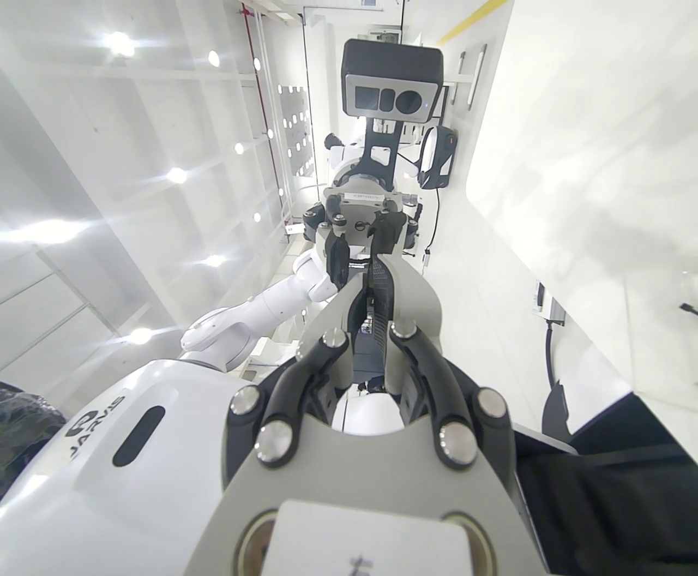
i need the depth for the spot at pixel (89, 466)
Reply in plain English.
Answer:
Looks like 0.28 meters.
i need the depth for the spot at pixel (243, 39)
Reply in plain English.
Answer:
Looks like 5.55 meters.
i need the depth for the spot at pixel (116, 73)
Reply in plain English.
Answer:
Looks like 3.39 meters.
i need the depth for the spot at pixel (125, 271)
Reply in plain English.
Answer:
Looks like 3.76 meters.
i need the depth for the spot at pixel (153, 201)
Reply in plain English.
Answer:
Looks like 3.95 meters.
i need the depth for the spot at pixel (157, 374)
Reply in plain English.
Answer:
Looks like 0.38 meters.
